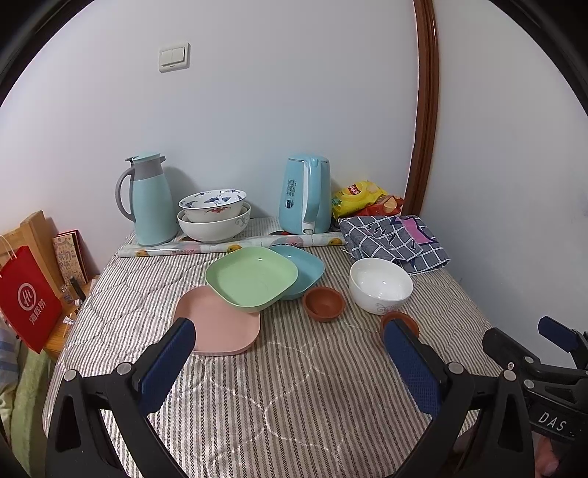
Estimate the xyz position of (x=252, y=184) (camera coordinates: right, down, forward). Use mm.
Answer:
(-114, -215, 651)

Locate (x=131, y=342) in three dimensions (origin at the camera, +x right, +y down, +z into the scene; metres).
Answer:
(-0.271, 0.147, 0.295)

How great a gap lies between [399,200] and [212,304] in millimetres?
578

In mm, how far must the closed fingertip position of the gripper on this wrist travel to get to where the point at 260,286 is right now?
265

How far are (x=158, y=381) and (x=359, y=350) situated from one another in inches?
12.52

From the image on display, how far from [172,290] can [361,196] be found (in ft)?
1.814

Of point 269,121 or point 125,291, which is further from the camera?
point 269,121

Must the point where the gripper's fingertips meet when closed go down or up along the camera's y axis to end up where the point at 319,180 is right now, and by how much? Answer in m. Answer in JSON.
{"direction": "up", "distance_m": 0.201}

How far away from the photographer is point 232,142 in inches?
22.56

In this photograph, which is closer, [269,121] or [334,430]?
[334,430]

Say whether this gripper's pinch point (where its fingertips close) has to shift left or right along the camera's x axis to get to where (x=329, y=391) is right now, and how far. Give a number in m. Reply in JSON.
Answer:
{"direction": "right", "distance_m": 0.053}

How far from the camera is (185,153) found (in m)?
0.555

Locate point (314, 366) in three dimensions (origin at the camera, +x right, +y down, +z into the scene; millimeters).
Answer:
(34, 160, 298)

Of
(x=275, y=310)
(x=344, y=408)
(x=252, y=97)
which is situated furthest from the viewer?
(x=252, y=97)

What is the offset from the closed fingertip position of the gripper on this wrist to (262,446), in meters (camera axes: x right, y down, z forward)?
(-0.033, 0.192, 0.067)

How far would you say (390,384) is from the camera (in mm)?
268

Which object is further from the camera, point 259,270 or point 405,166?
point 405,166

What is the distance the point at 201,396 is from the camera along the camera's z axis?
9.62 inches

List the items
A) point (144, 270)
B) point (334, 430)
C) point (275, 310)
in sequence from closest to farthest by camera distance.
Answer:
point (334, 430) → point (275, 310) → point (144, 270)

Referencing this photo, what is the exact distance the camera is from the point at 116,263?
18.18 inches

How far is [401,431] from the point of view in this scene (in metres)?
0.205

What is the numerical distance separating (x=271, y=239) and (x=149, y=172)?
1.179 ft

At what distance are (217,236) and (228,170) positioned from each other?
22.9 cm

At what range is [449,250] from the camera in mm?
617

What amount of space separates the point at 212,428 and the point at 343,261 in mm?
431

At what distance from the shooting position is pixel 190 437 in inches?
7.53

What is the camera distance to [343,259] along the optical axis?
1.737 ft
